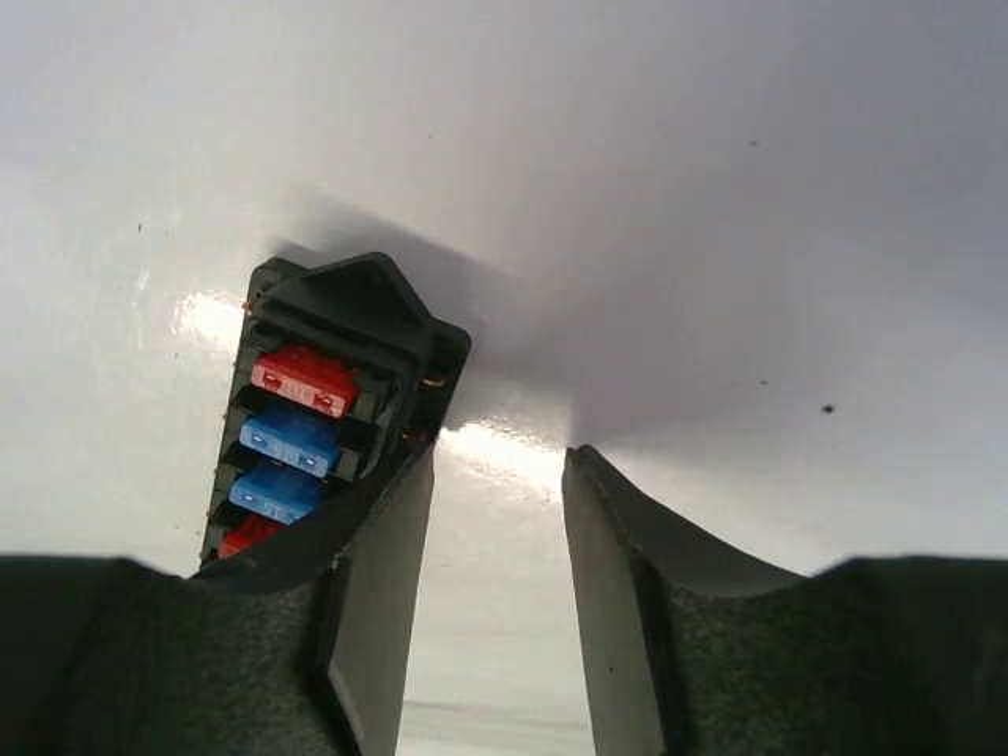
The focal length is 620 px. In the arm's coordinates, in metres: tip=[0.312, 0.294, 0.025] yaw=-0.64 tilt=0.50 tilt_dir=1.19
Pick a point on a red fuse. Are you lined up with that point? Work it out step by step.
Red fuse: pixel (309, 378)
Going straight down, the gripper lands at: (492, 436)
Offset right in the picture ≈ -0.030 m
Offset up in the picture ≈ 0.029 m
Picture right, in the arm's axes = (cos(yaw), sin(yaw)) = (cos(-0.64), sin(-0.64)) = (0.802, -0.597)
Picture up, in the arm's axes = (-sin(yaw), cos(yaw)) = (0.597, 0.802)
Move = offset right · picture right + offset up · picture up = -0.030 · (0.802, -0.597) + 0.029 · (0.597, 0.802) = (-0.007, 0.041) m
Goal = tip + move = (0.312, 0.294) + (-0.007, 0.041) = (0.305, 0.335) m
Distance to move = √((-0.007)² + 0.041²) = 0.042 m
Lined up (within 0.02 m)? 0.042 ≥ 0.02, so no
